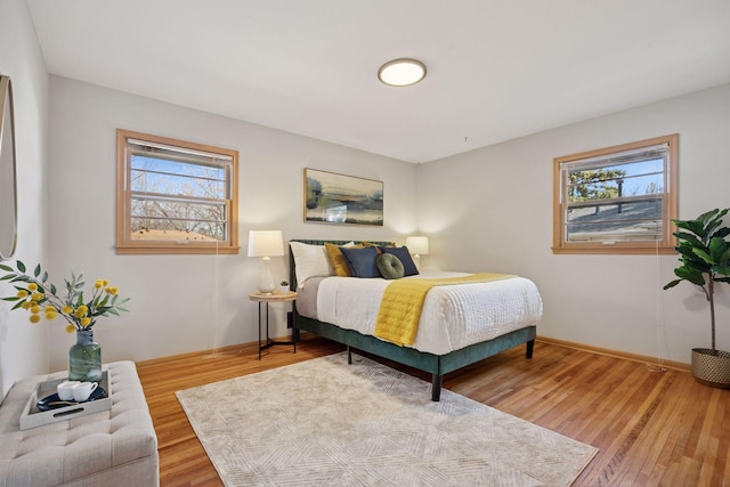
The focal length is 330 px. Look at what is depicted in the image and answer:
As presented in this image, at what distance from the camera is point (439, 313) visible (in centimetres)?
232

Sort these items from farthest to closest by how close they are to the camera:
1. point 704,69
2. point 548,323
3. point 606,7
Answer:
point 548,323, point 704,69, point 606,7

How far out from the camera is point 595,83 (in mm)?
2859

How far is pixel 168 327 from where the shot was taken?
3211mm

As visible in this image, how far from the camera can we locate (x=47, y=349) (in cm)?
265

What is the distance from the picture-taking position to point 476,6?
6.40 ft

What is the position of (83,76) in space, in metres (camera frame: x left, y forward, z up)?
(2.37, 2.79, 1.40)

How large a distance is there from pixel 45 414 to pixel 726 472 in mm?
3019

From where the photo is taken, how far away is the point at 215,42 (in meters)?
2.31

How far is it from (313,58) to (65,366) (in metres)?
3.24

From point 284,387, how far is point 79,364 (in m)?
1.44

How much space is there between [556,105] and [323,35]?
2.43 m

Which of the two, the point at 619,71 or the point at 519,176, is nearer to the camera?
the point at 619,71

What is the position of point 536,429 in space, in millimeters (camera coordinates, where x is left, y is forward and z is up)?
(-1045, 2012, -1131)

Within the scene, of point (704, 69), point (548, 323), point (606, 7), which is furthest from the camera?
point (548, 323)

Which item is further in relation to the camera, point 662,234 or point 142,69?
point 662,234

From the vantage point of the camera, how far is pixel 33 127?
2.15 meters

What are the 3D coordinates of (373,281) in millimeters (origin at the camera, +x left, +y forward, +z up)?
(-79, 3057, -348)

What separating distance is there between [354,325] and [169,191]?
7.37ft

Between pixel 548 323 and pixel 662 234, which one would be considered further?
pixel 548 323

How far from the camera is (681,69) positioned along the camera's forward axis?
2.64 m

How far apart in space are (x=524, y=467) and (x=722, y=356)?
2.35 metres

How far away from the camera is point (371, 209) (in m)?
4.93
